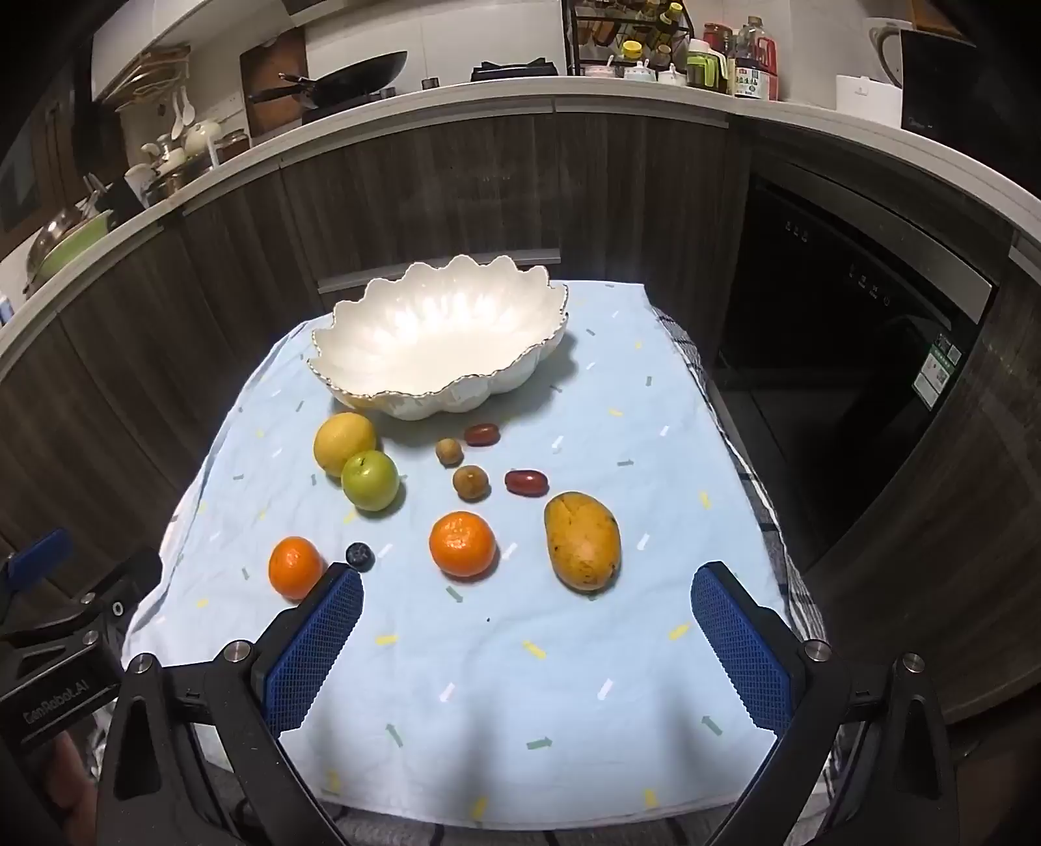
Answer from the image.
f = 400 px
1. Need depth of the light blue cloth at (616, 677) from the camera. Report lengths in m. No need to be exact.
0.21m
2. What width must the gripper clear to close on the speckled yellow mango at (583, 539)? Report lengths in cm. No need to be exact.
5cm
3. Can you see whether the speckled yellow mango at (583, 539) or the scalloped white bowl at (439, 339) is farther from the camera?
The scalloped white bowl
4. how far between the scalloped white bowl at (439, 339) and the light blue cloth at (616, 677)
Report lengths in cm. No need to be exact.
41cm
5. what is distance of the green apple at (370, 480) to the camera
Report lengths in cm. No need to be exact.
29cm
